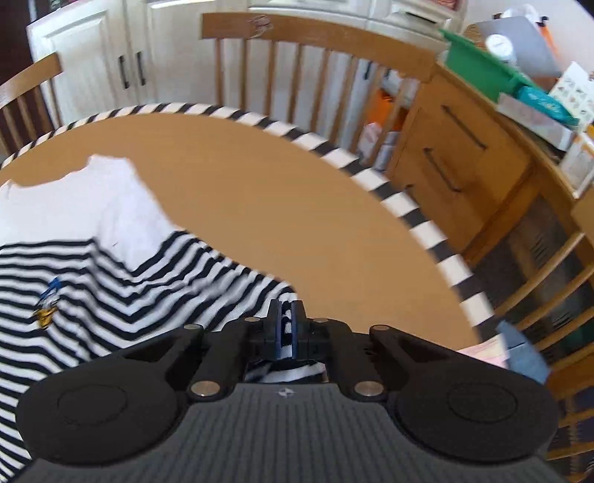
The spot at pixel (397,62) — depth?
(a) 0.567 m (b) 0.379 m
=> (b)
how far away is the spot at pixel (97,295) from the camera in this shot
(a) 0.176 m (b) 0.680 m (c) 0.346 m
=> (a)
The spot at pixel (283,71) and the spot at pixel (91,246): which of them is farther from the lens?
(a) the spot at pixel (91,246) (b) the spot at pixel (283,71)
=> (b)
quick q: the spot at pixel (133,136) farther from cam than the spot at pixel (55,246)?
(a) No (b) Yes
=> (b)
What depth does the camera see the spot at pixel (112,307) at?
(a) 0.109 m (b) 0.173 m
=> (b)
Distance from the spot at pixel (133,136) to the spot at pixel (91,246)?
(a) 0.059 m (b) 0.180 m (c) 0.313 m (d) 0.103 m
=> (b)
